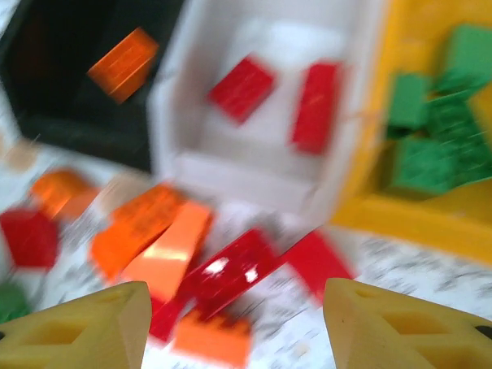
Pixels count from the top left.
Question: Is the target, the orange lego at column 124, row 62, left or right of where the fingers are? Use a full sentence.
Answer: To bring the tool in line with the orange lego at column 124, row 62, nudge it left.

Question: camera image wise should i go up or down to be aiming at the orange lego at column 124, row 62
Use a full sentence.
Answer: Going by the hand-eye camera, the hand must shift toward the orange lego at column 124, row 62 up.

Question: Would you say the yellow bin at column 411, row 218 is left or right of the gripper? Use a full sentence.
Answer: With the gripper as reference, the yellow bin at column 411, row 218 sits to the right.

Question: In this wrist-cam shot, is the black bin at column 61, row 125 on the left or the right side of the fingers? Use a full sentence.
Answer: The black bin at column 61, row 125 is positioned to the gripper's left.

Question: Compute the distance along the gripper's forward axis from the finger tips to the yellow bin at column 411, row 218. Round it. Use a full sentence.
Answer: Along the gripper's pointing direction, the yellow bin at column 411, row 218 lies ahead of the fingertips by 9 centimetres.

